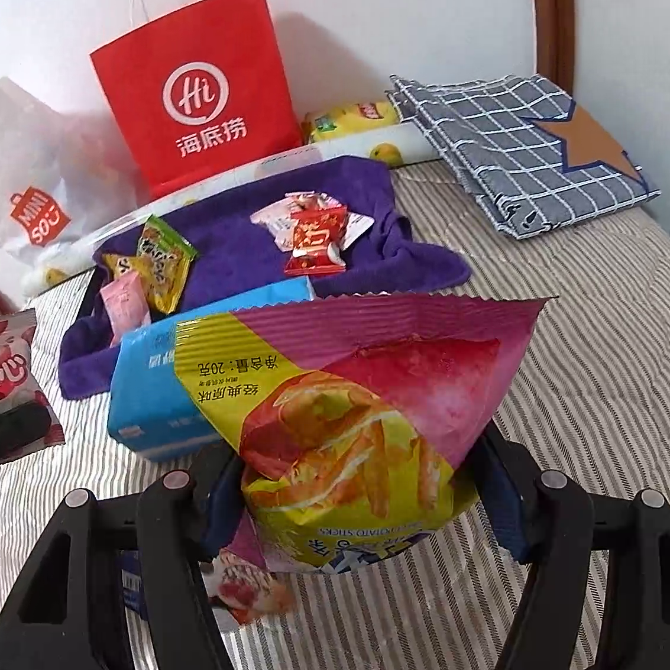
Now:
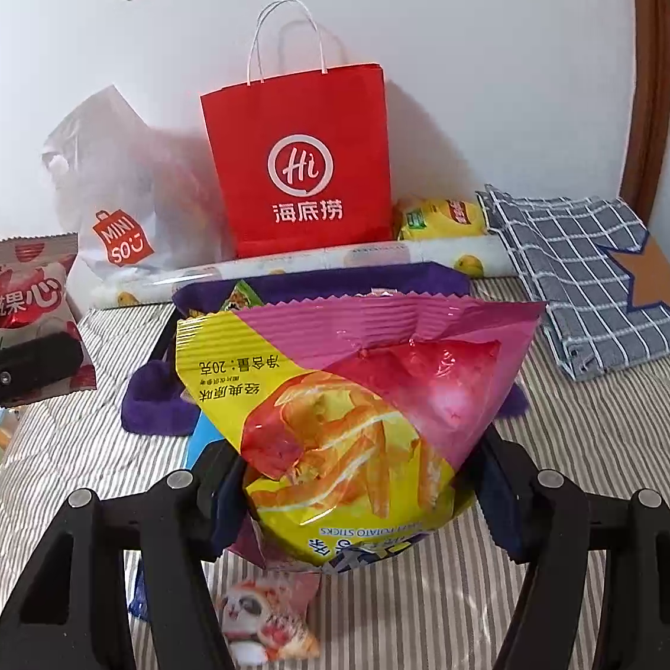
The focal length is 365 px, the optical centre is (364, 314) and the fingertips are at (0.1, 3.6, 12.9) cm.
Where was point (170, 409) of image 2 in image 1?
[95, 361]
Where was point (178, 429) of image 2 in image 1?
[109, 381]
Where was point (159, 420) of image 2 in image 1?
[90, 376]
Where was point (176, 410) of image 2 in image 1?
[100, 360]
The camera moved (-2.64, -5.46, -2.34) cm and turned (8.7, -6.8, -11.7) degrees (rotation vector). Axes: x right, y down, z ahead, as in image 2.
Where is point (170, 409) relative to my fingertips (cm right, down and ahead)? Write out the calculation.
Same point in image 1: (95, 361)
Lens distortion: too large to triangulate
Depth by eye: about 29.4 cm
Right of the camera: about -17.8 cm
Down from the camera: about 8.8 cm
Offset = (right, down, depth) - fingertips = (-17.8, 8.8, 29.4) - (0.1, 3.6, 12.9) = (-17.9, 5.2, 16.5) cm
Between the fingers? no
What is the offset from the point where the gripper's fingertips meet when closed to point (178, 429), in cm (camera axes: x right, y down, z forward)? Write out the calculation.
Same point in image 1: (109, 381)
Lens distortion: too large to triangulate
Depth by eye: about 30.1 cm
Right of the camera: about -17.5 cm
Down from the camera: about 10.8 cm
Offset = (right, down, depth) - fingertips = (-17.5, 10.8, 30.1) - (0.1, 3.6, 12.9) = (-17.6, 7.2, 17.2) cm
Between the fingers? no
